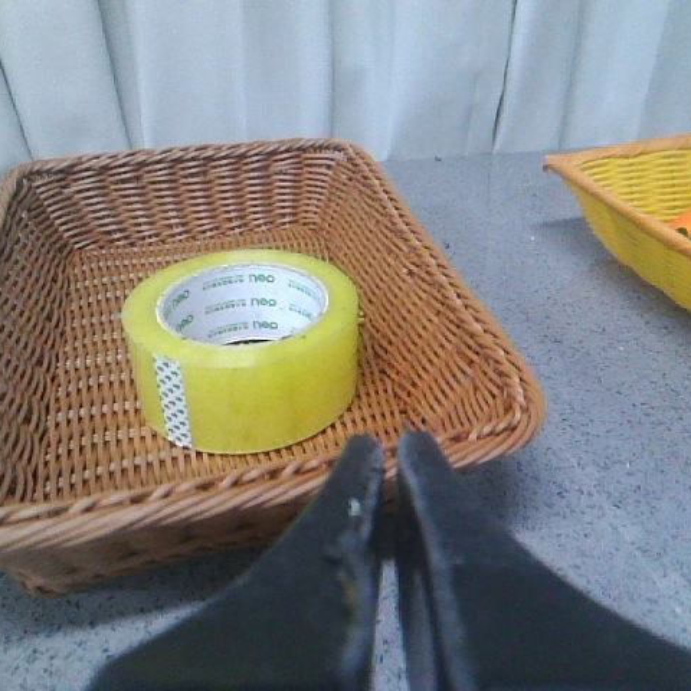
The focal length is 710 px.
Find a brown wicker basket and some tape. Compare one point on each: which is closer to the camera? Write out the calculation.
Brown wicker basket: at (13, 272), depth ≈ 39.2 cm
Tape: at (244, 350), depth ≈ 30.6 cm
Depths: 30.6 < 39.2
Closer to the camera: tape
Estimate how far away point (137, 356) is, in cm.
31.6
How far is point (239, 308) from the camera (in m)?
0.382
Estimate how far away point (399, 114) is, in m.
0.667
